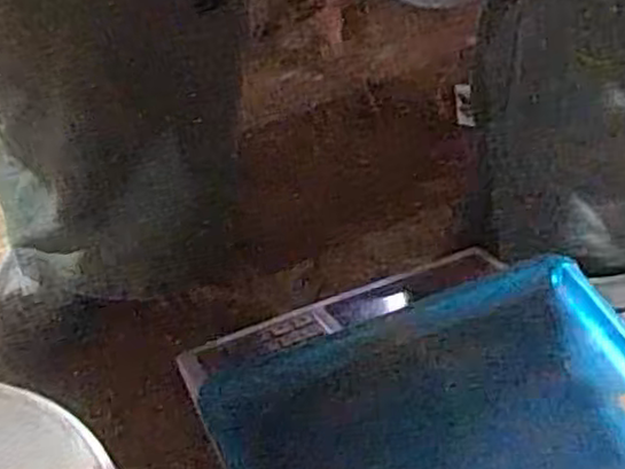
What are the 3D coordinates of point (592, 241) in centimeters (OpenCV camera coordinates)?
(23.4, 0.9, 68.3)

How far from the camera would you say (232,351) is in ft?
2.160

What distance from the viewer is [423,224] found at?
86.2 centimetres

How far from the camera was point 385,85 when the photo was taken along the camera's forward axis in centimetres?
98.6

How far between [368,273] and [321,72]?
0.295m

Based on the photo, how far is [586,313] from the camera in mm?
645

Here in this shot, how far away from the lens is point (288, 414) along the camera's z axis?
59.1cm

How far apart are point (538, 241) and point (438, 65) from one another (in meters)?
0.384

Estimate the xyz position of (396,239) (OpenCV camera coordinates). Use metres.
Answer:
(0.088, 0.007, 0.849)

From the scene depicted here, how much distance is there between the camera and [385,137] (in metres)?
0.942

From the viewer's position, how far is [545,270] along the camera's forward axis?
26.36 inches

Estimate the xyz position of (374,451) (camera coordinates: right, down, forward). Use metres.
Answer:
(0.045, 0.162, 0.566)

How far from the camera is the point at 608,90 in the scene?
55.5 centimetres

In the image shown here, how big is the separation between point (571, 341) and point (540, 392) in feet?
0.185

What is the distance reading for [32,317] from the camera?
67.9cm
